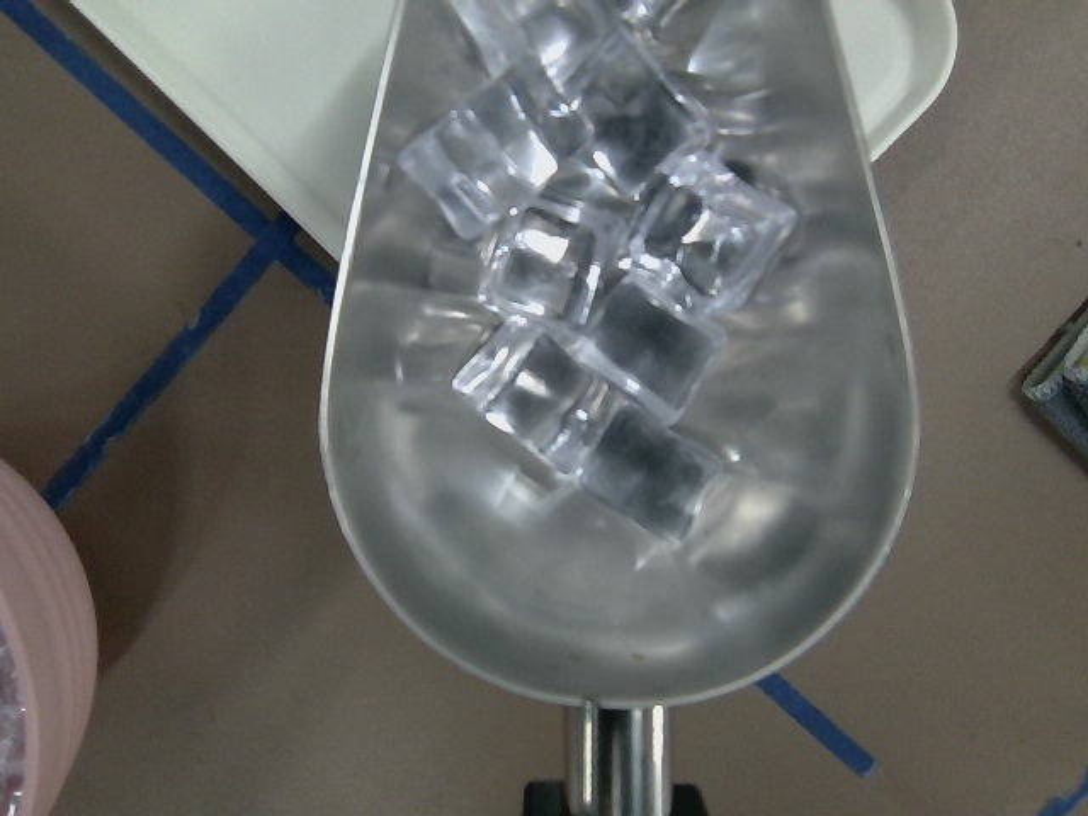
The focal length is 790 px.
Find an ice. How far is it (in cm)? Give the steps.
Pixel: (651, 475)
Edge pixels: (598, 442), (701, 504)
Apparent span = √((701 - 598)² + (504 - 442)²) = 120 px
Actual span ≈ 1.9 cm
Distance = focal length × actual span / apparent span = 790 × 1.9 / 120 = 12.5 cm
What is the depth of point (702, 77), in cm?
15.5
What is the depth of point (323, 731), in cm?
32.6
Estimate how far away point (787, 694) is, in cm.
32.4
